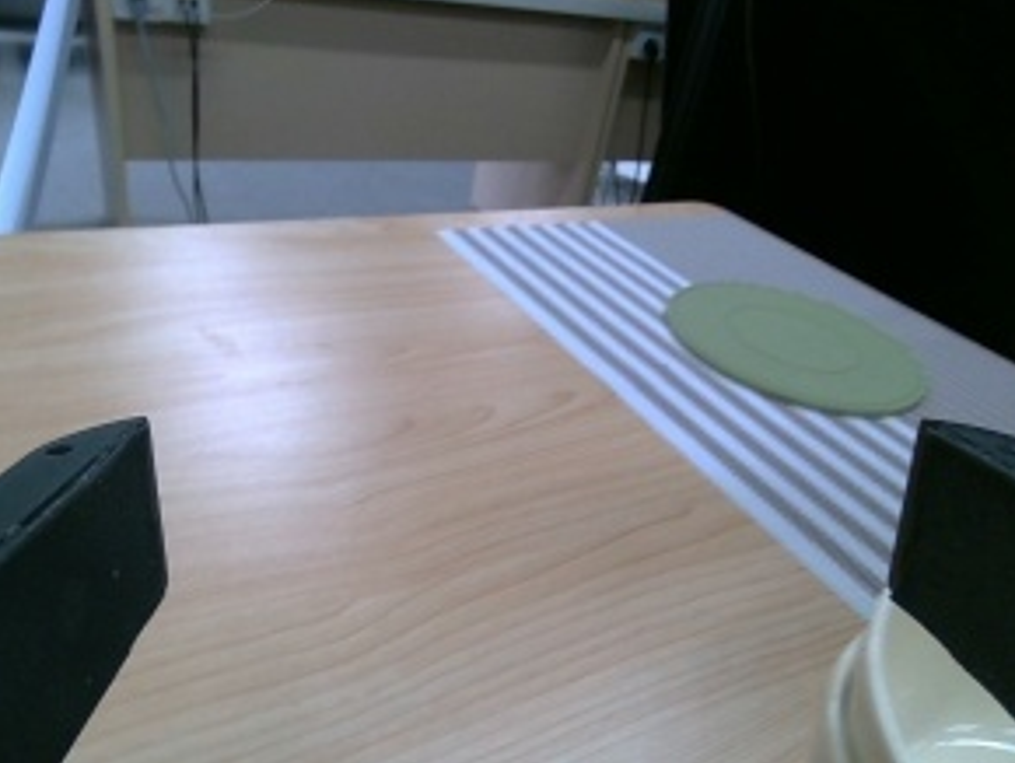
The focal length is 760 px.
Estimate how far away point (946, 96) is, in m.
1.137
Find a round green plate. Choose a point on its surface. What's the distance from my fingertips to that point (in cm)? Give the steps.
Where the fingertips would meet: pixel (523, 453), depth ≈ 11.4 cm
Round green plate: pixel (782, 341), depth ≈ 47.9 cm
Forward = object depth - fingertip depth = 47.9 - 11.4 = 36.5 cm
Right of the fingertips ≈ 19.4 cm
Down from the fingertips ≈ -4.6 cm
Straight-line distance = √(forward² + right² + down²) = √(36.5² + 19.4² + (-4.6)²) = 41.6 cm
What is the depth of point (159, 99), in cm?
148.4
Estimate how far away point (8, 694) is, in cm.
6.2
